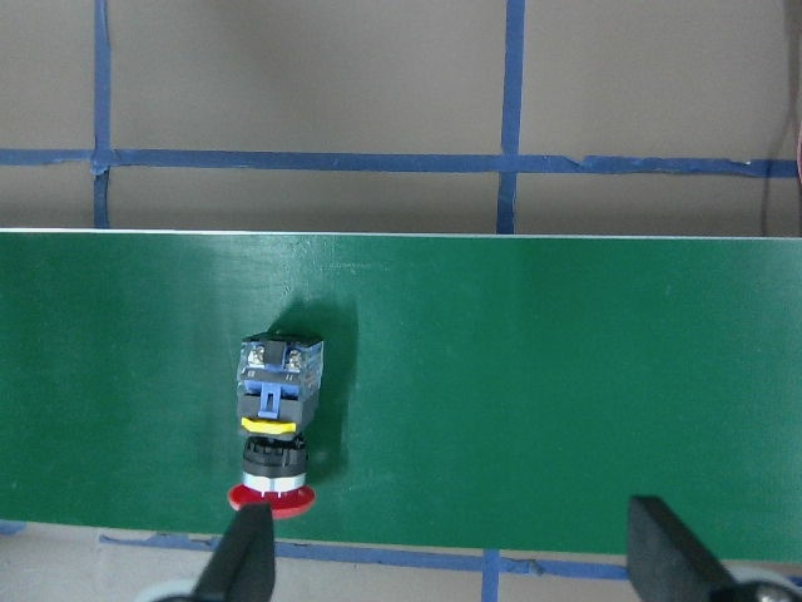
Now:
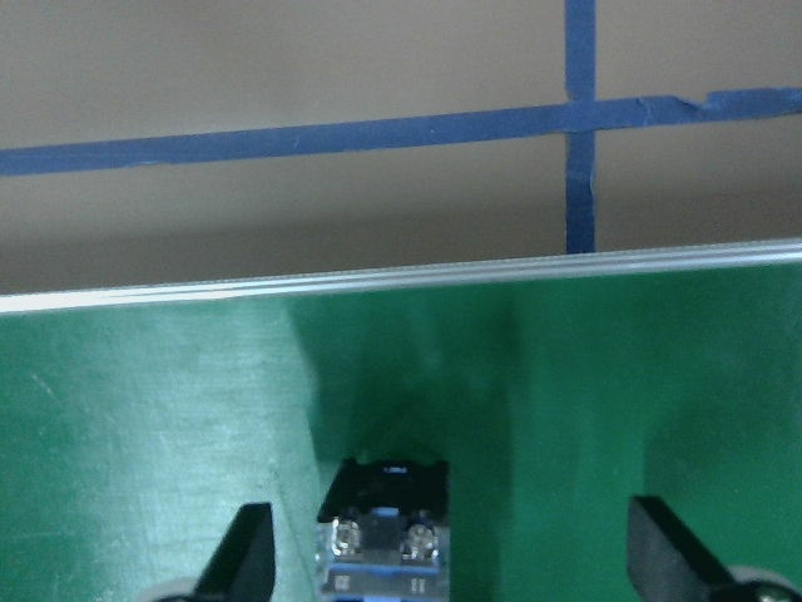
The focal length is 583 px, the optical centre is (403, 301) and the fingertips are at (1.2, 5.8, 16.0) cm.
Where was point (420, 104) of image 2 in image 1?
[413, 148]
